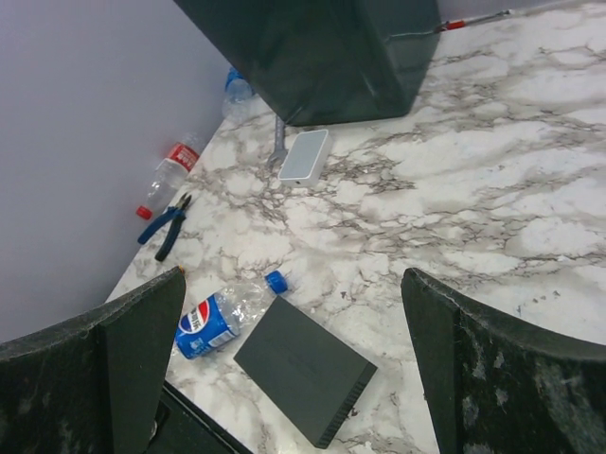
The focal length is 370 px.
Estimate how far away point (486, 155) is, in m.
0.46
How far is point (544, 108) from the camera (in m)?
0.45
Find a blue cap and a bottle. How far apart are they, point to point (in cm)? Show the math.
Blue cap: at (276, 281), depth ~ 50.0 cm
Bottle: at (234, 307), depth ~ 53.0 cm
Difference in the image plane ~ 7.6 cm
Depth difference = 53.0 - 50.0 = 3.0 cm
Straight-line distance = sqrt(difference in the image plane**2 + depth difference**2) = sqrt(7.6**2 + 3.0**2) = 8.2 cm
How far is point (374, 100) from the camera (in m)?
0.55
